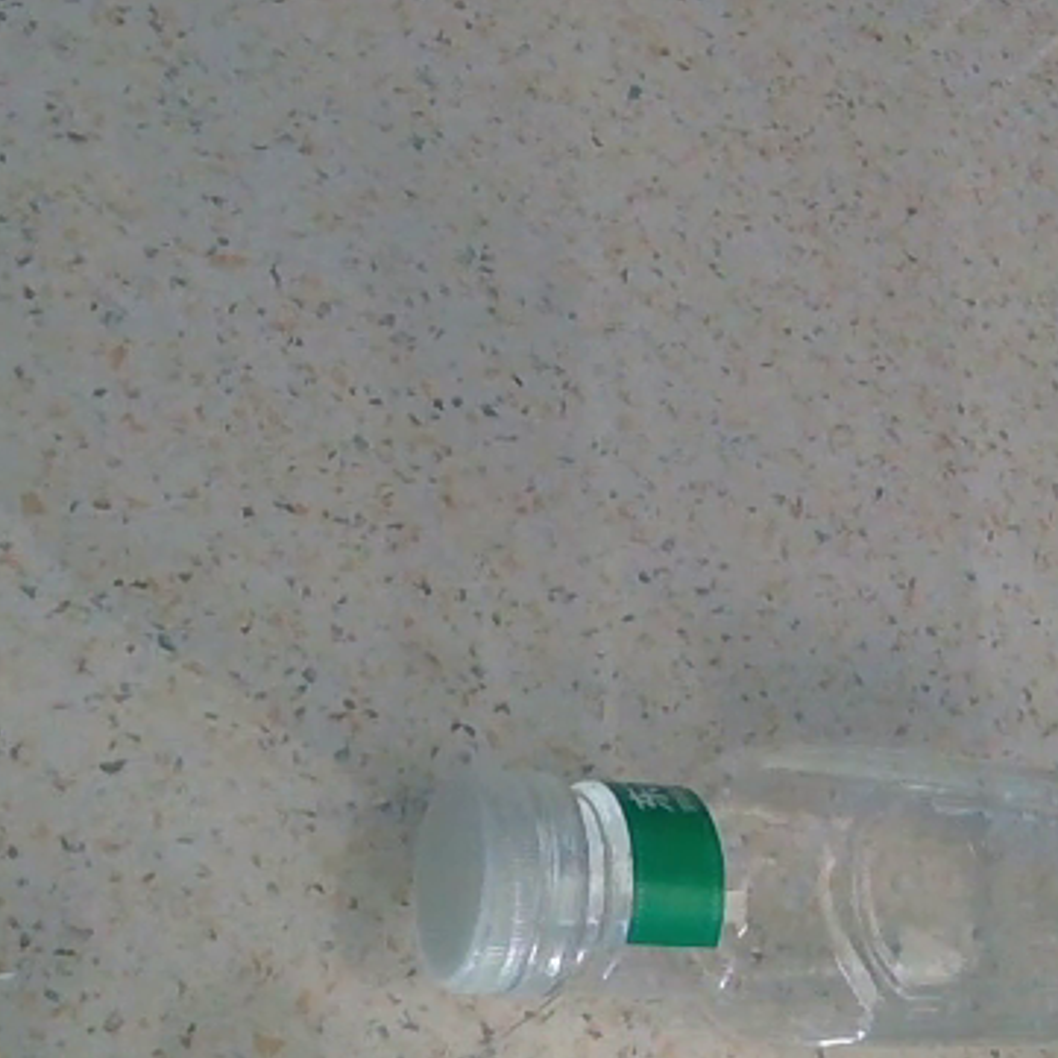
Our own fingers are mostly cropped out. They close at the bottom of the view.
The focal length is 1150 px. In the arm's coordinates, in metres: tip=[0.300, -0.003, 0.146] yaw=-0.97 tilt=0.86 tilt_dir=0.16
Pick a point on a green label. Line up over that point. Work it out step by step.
Green label: pixel (666, 819)
Where the gripper would land: (224, 1003)
Offset right in the image ≈ 0.068 m
Offset up in the image ≈ 0.034 m
Image right, in the arm's axes = (cos(yaw), sin(yaw)) = (cos(-0.97), sin(-0.97)) = (0.565, -0.825)
Image up, in the arm's axes = (-sin(yaw), cos(yaw)) = (0.825, 0.565)
Move = offset right × image right + offset up × image up = 0.068 × (0.565, -0.825) + 0.034 × (0.825, 0.565) = (0.066, -0.037) m
New position = tip + move = (0.300, -0.003) + (0.066, -0.037) = (0.366, -0.040) m
Length of the move = √(0.066² + (-0.037)²) = 0.076 m
Lined up already (within 0.02 m)? 0.076 ≥ 0.02, so no
